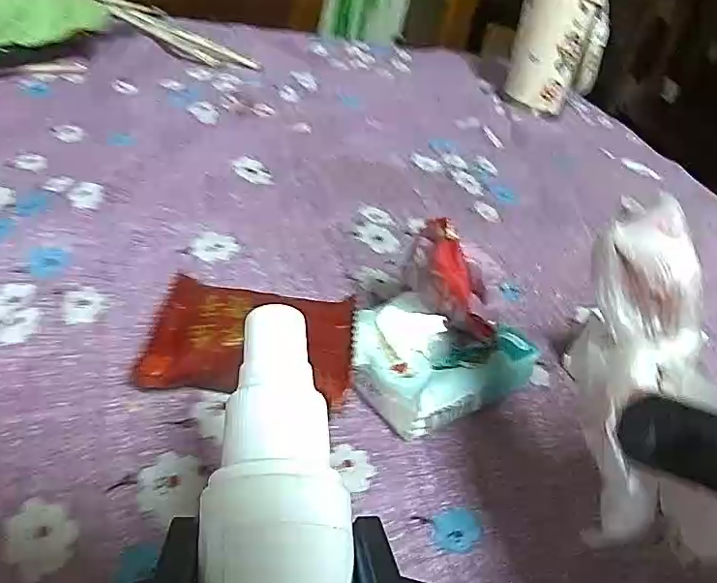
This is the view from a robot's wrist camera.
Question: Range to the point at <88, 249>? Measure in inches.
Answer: About 10.1 in from the camera.

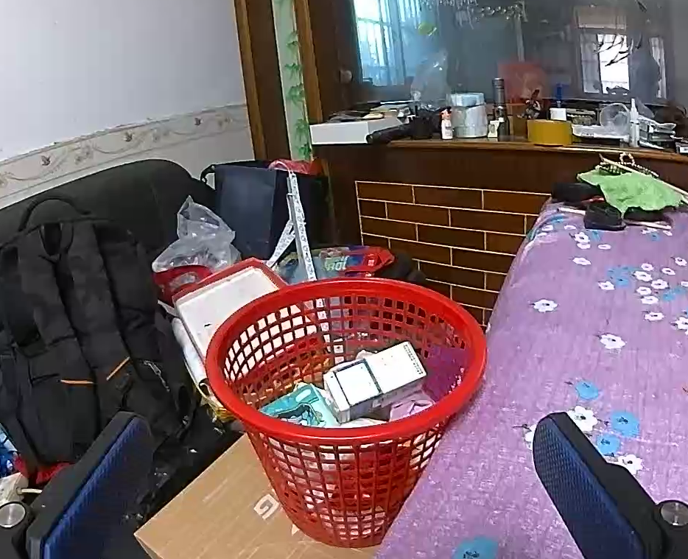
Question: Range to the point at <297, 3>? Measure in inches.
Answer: About 45.6 in from the camera.

